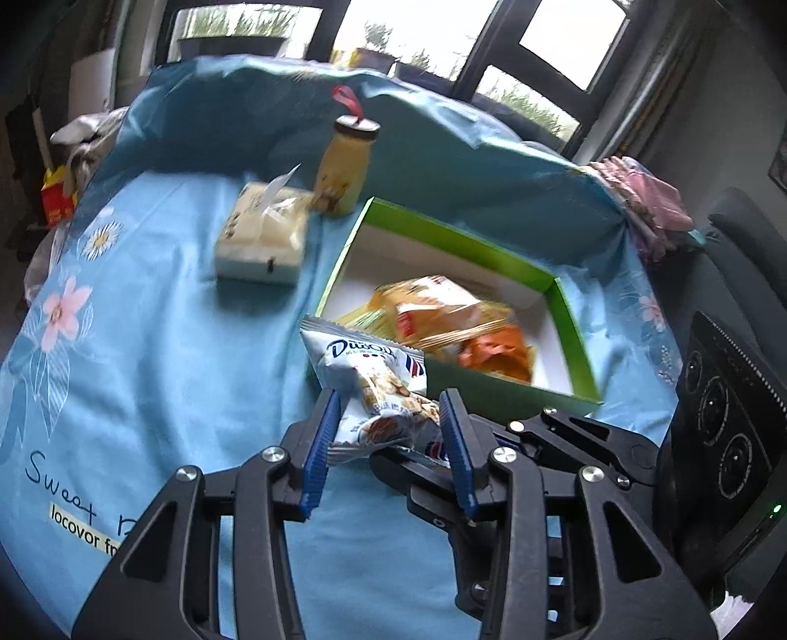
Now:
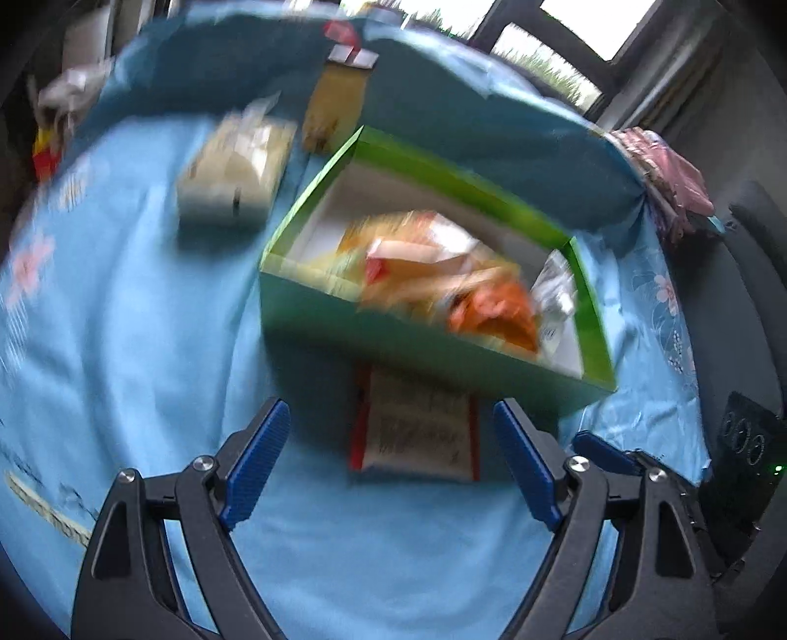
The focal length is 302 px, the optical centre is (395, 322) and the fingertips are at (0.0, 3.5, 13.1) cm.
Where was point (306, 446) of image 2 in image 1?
[349, 468]
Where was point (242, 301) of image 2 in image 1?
[285, 354]
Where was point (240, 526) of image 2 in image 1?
[305, 522]
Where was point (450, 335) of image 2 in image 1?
[460, 369]
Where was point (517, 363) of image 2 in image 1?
[516, 387]
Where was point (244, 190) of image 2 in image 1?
[278, 253]
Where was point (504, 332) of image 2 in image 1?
[503, 367]
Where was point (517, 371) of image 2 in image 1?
[516, 395]
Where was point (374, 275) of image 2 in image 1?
[403, 329]
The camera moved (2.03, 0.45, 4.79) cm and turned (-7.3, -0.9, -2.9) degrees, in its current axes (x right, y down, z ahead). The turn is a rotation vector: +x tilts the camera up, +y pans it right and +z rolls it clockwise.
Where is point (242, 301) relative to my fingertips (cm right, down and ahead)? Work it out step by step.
Same point in image 1: (285, 354)
Lens distortion: too large to triangulate
Depth by eye ≈ 19.4 cm
Right of the camera ≈ -10.8 cm
Down from the camera ≈ -1.5 cm
Offset = (right, down, depth) - fingertips = (-10.8, -1.5, 19.4) - (0.0, 3.5, 13.1) = (-10.8, -5.0, 6.3) cm
Would closing now pinch that exact spot? no
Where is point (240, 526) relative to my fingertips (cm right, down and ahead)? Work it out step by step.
Same point in image 1: (305, 522)
Lens distortion: too large to triangulate
Depth by eye ≈ 12.2 cm
Right of the camera ≈ -8.6 cm
Down from the camera ≈ 11.3 cm
Offset = (right, down, depth) - fingertips = (-8.6, 11.3, 12.2) - (0.0, 3.5, 13.1) = (-8.6, 7.8, -0.9) cm
Would closing now pinch that exact spot? no
